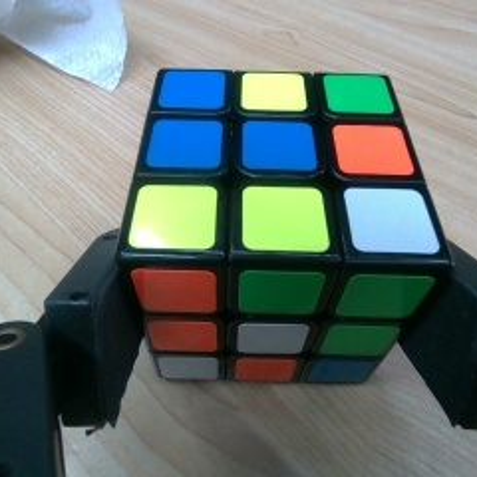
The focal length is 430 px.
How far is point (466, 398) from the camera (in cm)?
7.1
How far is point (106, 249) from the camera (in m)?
0.08
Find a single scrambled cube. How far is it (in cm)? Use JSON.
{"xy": [281, 227], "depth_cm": 7.1}
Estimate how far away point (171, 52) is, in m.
0.22
